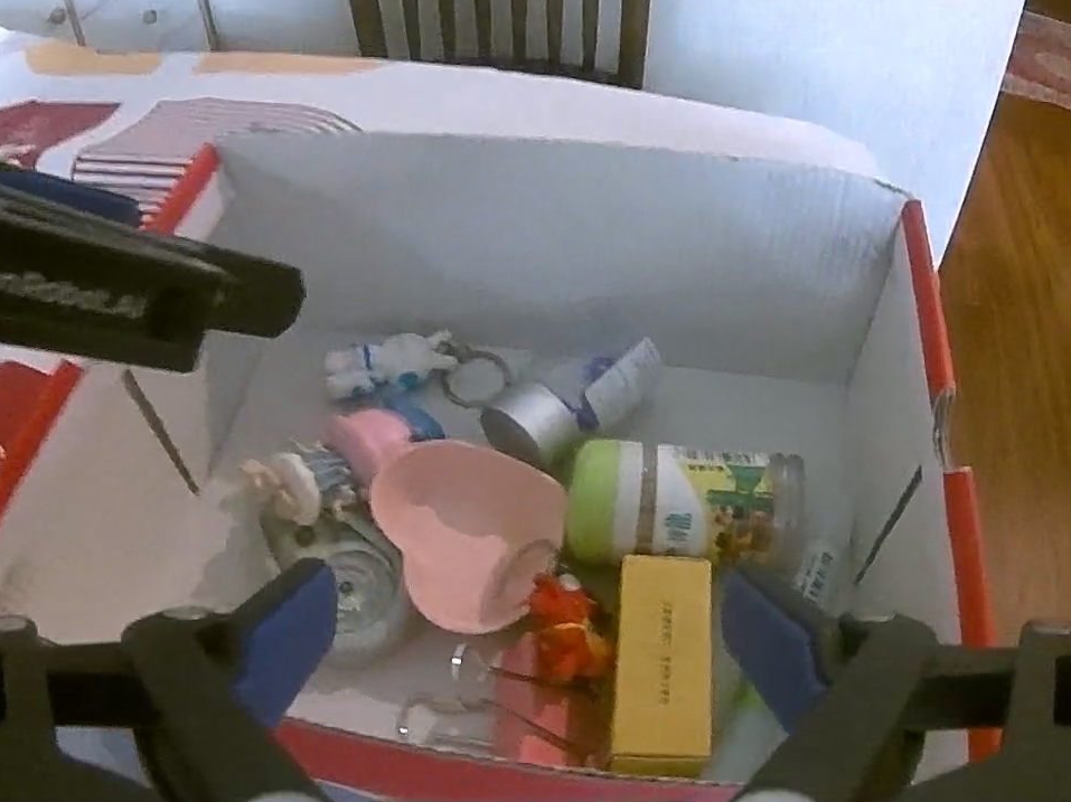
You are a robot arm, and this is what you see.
<question>Find the depth of the green-lidded jar.</question>
<answer>~27.4 cm</answer>
<question>Is the green-lidded jar's width bigger than 1.8 cm? Reply YES or NO.</question>
<answer>YES</answer>
<question>What's the biggest dimension of the green-lidded jar?</question>
<answer>~8.1 cm</answer>
<question>What's the length of the vector from the yellow carton seen at (x=659, y=680) to the green-lidded jar seen at (x=727, y=508)?</question>
<answer>~6.3 cm</answer>
